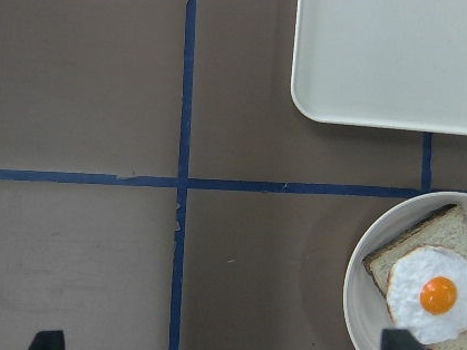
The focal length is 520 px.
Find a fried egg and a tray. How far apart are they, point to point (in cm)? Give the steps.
Fried egg: at (434, 298), depth ≈ 47.5 cm
Tray: at (414, 39), depth ≈ 50.8 cm
Gap in the image plane ≈ 24.6 cm
Depth gap = 50.8 - 47.5 = 3.3 cm
Straight-line distance = sqrt(gap in the image plane^2 + depth gap^2) = sqrt(24.6^2 + 3.3^2) = 24.8 cm
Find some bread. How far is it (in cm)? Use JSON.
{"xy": [444, 229], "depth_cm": 48.8}
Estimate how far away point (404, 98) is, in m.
0.51
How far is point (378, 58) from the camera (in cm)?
50.7
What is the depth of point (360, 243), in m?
0.48
